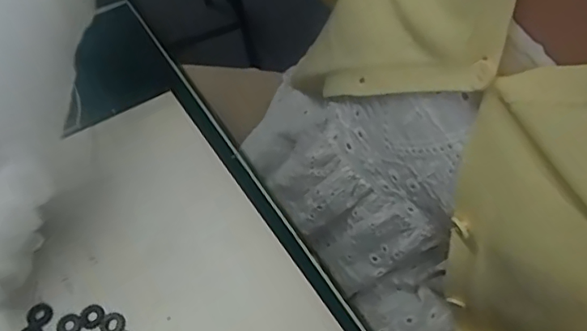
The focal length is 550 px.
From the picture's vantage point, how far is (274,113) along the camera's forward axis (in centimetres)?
48.3

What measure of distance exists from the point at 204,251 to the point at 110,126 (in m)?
0.10

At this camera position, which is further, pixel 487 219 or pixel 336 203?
pixel 336 203

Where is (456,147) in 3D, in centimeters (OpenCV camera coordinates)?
(7.8, -0.9, 26.6)

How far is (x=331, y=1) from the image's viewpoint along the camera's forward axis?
64.82 inches

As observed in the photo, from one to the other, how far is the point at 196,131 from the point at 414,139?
11.9 centimetres

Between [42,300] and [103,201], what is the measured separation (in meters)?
0.06

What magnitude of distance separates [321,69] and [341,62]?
37 mm

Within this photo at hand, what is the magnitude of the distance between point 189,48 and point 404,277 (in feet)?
2.94

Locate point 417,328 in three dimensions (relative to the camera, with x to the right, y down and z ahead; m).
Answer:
(0.087, 0.114, 0.386)

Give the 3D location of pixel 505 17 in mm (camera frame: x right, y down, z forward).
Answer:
(85, -59, 222)

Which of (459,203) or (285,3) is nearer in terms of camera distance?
(459,203)

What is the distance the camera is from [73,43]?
0.789 feet

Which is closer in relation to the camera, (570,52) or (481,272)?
(570,52)

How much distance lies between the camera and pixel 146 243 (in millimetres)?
265

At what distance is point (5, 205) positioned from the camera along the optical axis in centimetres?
21.8

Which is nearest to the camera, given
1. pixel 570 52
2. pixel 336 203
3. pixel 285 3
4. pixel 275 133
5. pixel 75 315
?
pixel 570 52

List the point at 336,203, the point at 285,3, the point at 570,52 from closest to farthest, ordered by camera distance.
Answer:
the point at 570,52, the point at 336,203, the point at 285,3

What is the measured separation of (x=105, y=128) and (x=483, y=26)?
206mm

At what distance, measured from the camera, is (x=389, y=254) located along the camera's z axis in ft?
1.21

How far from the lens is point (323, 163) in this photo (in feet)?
1.19

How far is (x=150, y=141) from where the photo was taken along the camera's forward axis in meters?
0.31

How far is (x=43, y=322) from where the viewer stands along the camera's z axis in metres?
0.24
